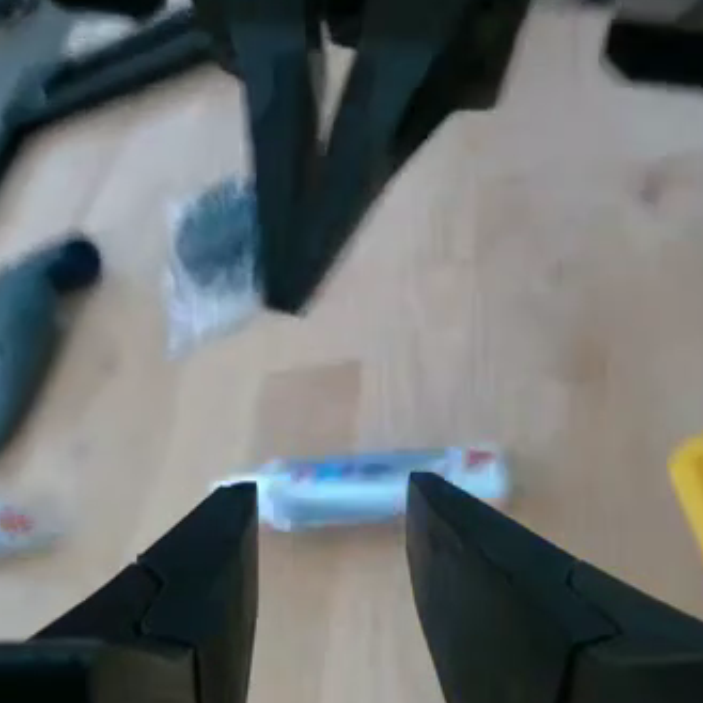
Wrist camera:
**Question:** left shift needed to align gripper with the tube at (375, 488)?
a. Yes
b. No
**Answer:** b. No

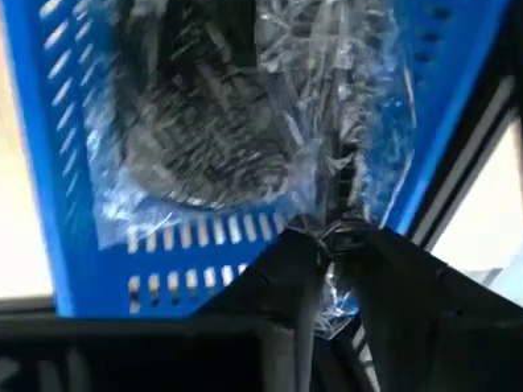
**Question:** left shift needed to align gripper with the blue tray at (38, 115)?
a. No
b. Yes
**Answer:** b. Yes

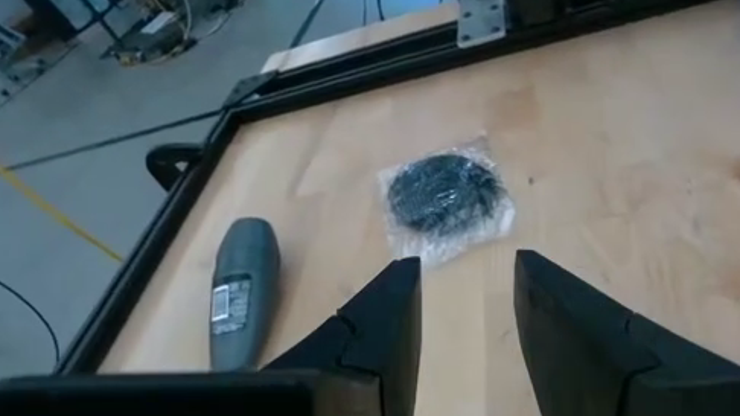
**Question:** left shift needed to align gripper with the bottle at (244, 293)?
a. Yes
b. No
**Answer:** a. Yes

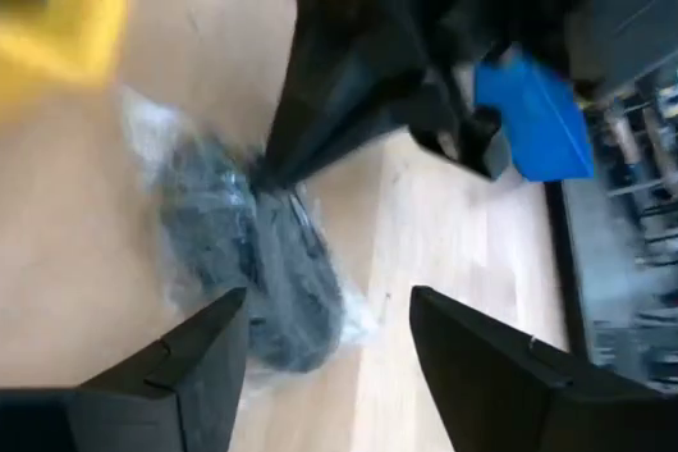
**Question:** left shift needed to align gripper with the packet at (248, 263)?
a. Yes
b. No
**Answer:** a. Yes

